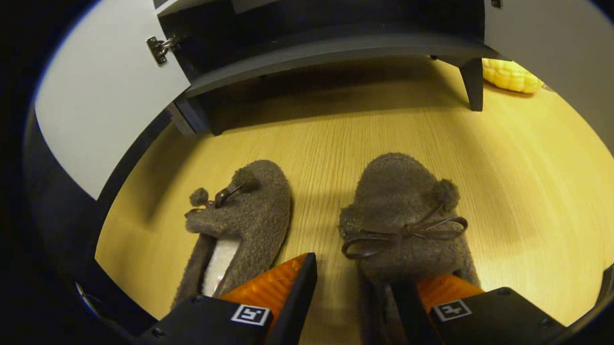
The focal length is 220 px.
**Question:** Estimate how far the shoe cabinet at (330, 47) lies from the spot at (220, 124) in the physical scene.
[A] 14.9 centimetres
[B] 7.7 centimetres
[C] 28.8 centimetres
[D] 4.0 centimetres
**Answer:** [C]

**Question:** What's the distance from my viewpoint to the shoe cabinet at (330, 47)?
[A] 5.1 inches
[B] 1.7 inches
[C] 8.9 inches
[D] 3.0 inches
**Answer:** [C]

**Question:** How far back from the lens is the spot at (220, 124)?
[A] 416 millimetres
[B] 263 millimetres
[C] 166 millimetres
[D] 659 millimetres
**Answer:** [A]

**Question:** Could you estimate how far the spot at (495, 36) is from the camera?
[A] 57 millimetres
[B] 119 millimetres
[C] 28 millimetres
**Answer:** [B]

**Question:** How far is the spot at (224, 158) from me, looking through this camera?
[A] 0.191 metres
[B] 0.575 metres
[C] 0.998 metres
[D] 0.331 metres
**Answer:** [D]

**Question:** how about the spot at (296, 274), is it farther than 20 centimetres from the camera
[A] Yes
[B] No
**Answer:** [B]

